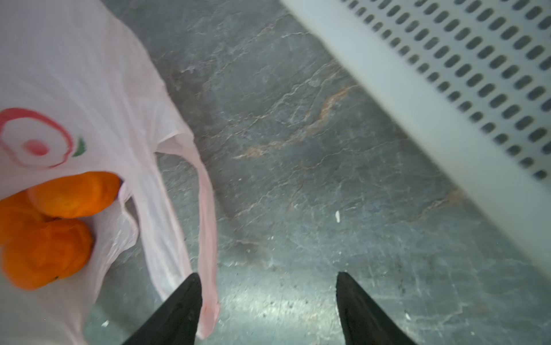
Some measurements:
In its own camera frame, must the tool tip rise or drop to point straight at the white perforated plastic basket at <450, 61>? up
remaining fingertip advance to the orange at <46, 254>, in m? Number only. 0.093
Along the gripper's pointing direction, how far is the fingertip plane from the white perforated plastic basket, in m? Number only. 0.099
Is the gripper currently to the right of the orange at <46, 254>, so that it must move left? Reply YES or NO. YES
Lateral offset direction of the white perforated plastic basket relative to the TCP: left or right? right
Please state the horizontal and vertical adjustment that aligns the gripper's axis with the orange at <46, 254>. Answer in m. 0.258 to the left, 0.090 down
